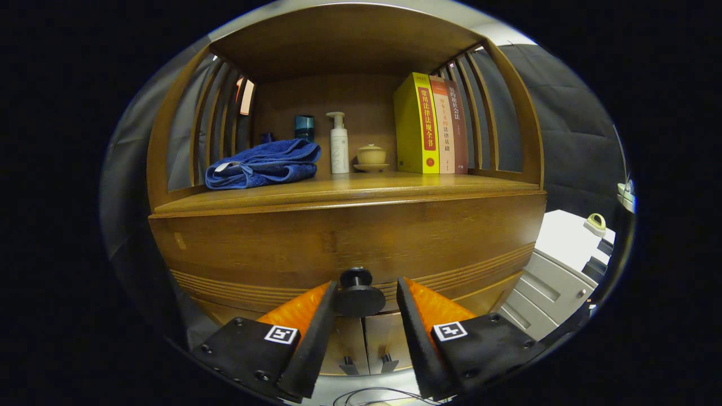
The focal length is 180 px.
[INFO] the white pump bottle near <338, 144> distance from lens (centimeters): 48.1
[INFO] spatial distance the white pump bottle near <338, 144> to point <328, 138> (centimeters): 5.5
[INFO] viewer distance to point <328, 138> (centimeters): 50.6
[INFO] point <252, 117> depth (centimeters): 43.5
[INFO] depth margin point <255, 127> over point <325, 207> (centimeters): 33.3
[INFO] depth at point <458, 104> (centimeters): 35.2
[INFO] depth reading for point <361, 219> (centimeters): 13.5
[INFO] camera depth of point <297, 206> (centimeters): 12.4
